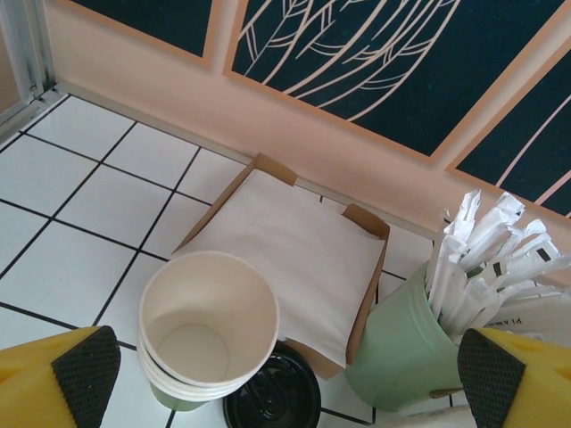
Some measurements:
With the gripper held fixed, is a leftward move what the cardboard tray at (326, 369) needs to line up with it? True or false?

true

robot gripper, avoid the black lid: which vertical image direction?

up

